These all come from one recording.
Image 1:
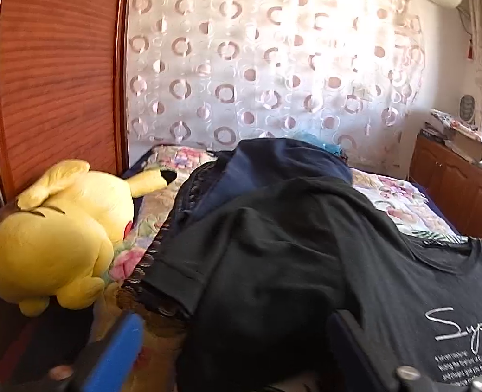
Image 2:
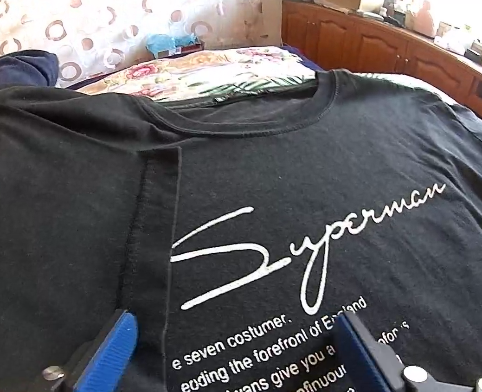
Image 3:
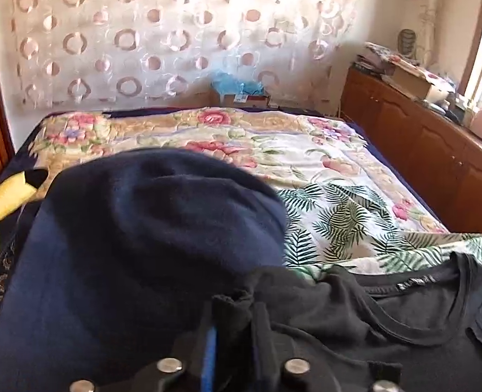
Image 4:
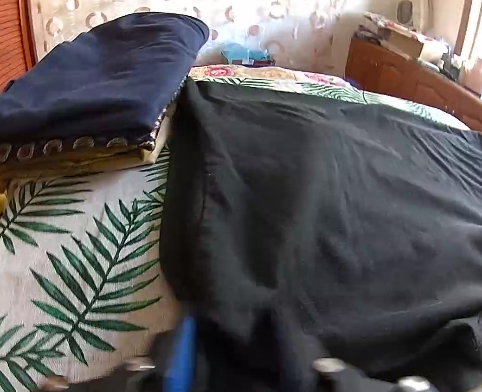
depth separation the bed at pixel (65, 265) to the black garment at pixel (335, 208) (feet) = 0.1
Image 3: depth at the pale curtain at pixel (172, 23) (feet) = 4.7
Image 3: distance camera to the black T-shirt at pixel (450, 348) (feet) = 0.6
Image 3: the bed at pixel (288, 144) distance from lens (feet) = 3.4
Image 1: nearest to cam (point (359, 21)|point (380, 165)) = point (359, 21)
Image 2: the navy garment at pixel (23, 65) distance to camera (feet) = 0.6
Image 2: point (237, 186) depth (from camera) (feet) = 0.5
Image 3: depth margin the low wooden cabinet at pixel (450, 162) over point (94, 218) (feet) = 3.5
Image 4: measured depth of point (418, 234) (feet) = 0.5
